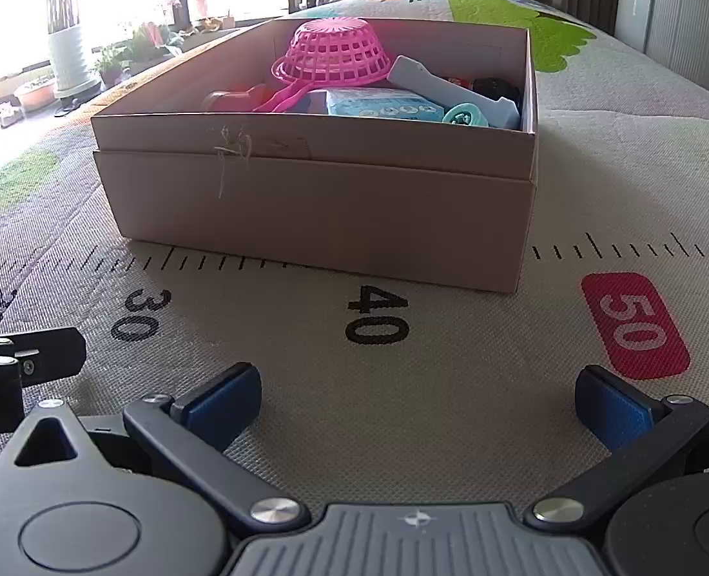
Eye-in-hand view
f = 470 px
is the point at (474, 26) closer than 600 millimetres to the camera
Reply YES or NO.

YES.

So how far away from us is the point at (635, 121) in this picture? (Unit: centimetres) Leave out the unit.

30.3

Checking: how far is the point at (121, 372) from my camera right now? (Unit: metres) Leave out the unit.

0.170

